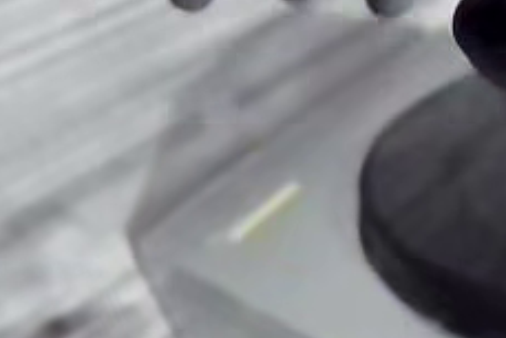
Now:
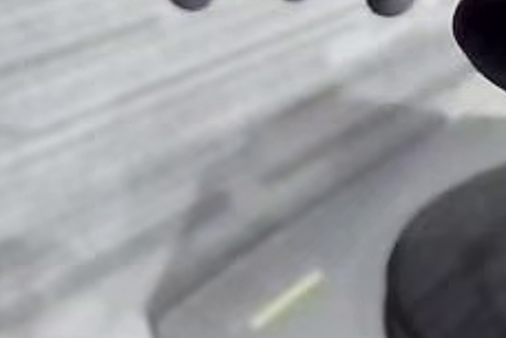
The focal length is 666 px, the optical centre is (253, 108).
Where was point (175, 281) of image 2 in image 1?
[154, 201]
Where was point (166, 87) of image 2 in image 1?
[132, 5]
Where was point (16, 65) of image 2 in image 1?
out of view
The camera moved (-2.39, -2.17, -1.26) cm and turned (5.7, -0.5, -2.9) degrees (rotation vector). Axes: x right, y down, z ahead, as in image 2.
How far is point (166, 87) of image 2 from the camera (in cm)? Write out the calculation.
Same point in image 1: (132, 5)
Lens distortion: small
Without the rotation = (132, 5) rotated by (-5.7, 0.5, 2.9) degrees = (143, 66)
Shift in x = 143 - 166 = -23 px
Pixels from centre = 143 - 253 = -110 px
Depth = (focal length × move right - pixels from centre × move ahead) / shift = (666 × (-2.39) - (-110) × (-1.26)) / (-23) = (-1591.74 - 138.6) / (-23) = -1730.34 / (-23) = 75.2 cm
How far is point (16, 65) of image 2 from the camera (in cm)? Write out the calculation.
Same point in image 1: out of view, so can't triangulate
Depth by eye ≈ 65.3 cm
